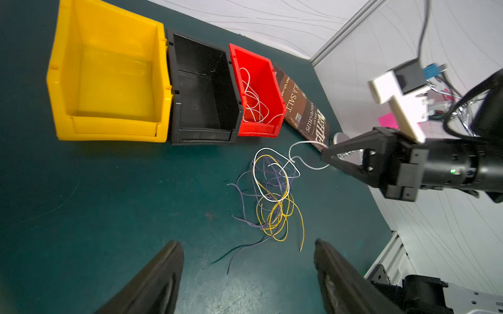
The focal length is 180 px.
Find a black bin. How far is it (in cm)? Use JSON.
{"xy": [207, 116], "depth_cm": 36.6}
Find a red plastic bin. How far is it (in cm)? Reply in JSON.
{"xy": [269, 117], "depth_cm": 43.4}
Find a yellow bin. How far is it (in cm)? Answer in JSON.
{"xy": [109, 86], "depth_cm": 28.2}
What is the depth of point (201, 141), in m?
0.301
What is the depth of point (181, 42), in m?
0.313
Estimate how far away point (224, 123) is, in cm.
35.8
